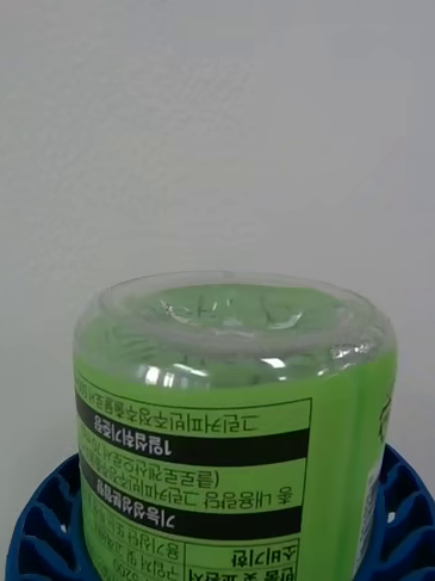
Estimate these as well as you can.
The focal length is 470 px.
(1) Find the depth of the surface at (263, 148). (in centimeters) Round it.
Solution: I'd say 23 centimetres.
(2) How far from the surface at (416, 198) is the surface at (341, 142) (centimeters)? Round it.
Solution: Somewhere around 6 centimetres.
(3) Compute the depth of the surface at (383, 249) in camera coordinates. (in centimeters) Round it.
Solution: Its depth is about 27 centimetres.
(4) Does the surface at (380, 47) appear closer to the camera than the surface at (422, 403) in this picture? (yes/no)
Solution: yes
